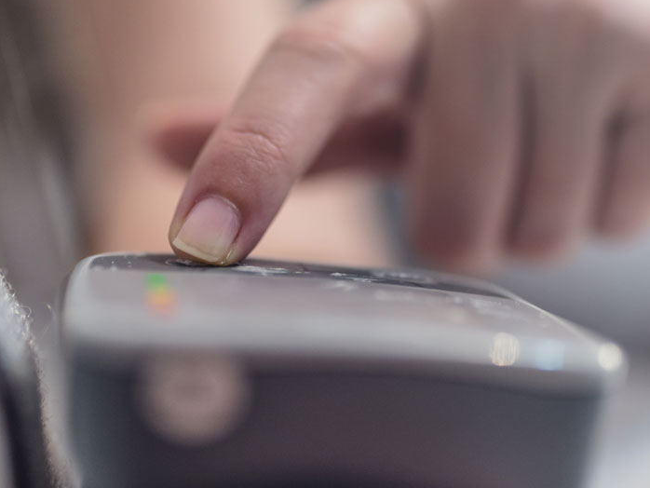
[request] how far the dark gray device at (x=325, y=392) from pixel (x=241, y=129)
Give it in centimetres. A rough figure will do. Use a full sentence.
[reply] The segment joining the dark gray device at (x=325, y=392) and pixel (x=241, y=129) has a length of 8 cm.
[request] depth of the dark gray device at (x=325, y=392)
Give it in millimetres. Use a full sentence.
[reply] The dark gray device at (x=325, y=392) is at a depth of 147 mm.
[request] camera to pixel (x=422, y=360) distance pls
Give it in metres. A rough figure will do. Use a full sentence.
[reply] Pixel (x=422, y=360) has a depth from the camera of 0.15 m.
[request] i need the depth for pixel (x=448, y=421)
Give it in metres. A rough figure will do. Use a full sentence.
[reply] Pixel (x=448, y=421) appears at a camera distance of 0.15 m.
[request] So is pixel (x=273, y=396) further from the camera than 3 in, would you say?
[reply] yes
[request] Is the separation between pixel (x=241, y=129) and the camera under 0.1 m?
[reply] no
